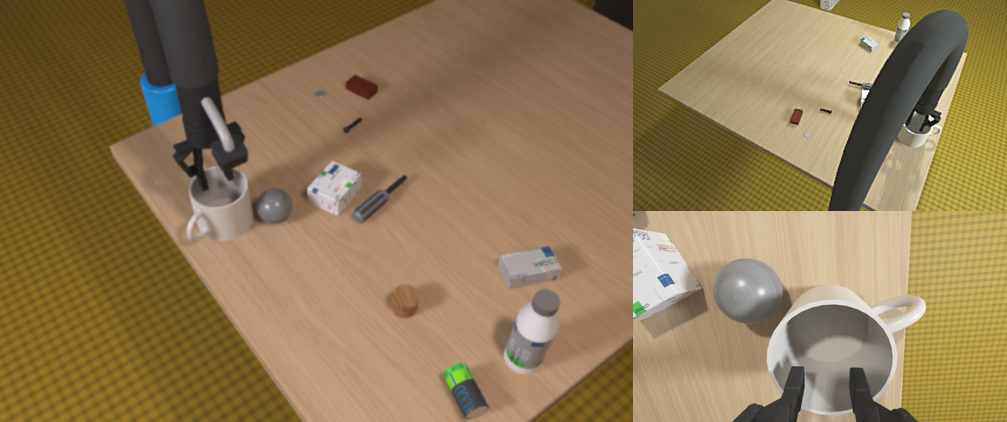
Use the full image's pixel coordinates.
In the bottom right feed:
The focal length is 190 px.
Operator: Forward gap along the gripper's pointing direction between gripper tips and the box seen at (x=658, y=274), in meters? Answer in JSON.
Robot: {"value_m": 0.034}
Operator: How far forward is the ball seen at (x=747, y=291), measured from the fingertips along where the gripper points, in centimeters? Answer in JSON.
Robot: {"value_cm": 1.6}
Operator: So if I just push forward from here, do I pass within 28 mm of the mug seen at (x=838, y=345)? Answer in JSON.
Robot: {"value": true}
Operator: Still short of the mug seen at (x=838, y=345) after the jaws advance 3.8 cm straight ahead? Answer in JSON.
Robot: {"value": true}
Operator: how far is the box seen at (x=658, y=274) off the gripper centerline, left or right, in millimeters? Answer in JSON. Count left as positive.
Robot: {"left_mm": 141}
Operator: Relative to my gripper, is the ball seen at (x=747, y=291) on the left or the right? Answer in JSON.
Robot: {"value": "left"}
